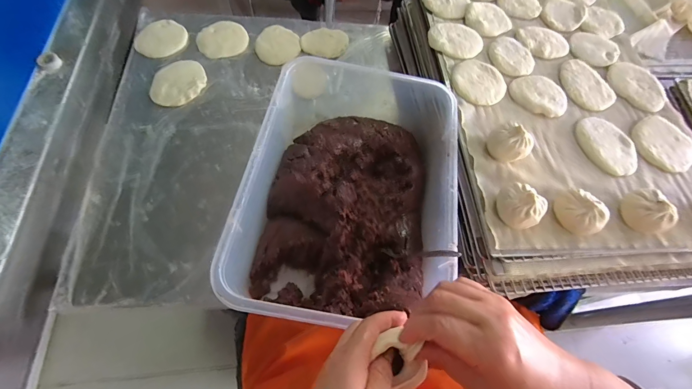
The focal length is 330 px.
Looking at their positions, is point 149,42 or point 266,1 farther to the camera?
point 266,1

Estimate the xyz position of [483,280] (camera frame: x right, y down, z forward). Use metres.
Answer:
(0.195, 0.121, 0.463)

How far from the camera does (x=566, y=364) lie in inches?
10.00

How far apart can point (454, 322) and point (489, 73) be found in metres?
0.464

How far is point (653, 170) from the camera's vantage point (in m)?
0.497

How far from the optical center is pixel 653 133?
52.4 centimetres

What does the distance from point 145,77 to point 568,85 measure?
761 millimetres

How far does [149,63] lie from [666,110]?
36.59 inches

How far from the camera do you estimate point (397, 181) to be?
0.527m

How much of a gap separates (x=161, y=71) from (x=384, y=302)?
1.898 feet

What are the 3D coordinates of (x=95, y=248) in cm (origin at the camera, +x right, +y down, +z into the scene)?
(-36.0, 7.7, 47.0)

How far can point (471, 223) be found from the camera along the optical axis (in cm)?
46.0

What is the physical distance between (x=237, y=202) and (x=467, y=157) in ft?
1.065

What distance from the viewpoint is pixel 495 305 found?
0.829 feet

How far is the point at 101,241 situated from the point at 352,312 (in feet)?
1.242

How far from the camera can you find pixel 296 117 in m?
0.618

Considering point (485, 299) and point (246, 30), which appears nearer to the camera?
point (485, 299)

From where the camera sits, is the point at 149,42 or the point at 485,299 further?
the point at 149,42

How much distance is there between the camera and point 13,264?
0.431 m

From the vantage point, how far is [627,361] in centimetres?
133.0

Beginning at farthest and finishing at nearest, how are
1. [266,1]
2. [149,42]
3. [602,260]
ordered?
[266,1]
[149,42]
[602,260]

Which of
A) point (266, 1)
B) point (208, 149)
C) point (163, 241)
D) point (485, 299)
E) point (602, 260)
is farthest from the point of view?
point (266, 1)

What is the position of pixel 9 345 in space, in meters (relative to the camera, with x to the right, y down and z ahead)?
(-0.428, 0.192, 0.416)
